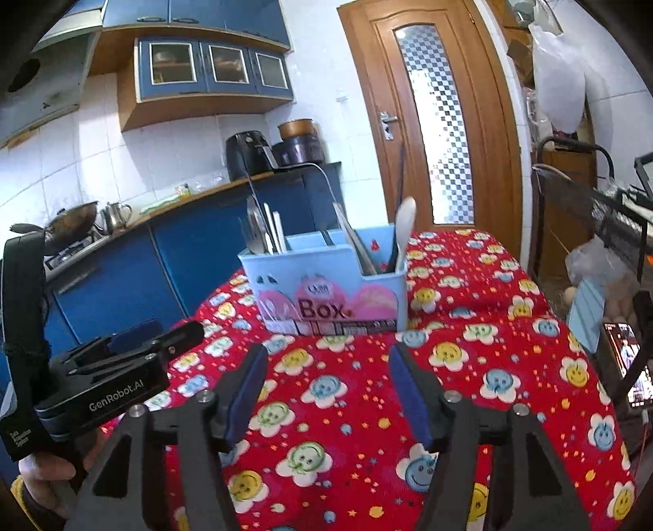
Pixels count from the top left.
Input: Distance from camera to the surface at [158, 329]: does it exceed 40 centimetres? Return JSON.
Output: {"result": false}
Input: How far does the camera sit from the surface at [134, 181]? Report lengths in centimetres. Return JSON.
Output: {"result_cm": 88.9}
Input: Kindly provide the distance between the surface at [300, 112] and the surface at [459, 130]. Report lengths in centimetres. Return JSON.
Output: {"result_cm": 105.2}
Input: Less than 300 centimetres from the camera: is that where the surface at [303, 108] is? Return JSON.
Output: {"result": true}
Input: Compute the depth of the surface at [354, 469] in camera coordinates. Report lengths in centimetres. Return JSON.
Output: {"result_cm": 14.1}
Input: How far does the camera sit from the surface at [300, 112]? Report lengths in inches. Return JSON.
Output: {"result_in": 56.5}
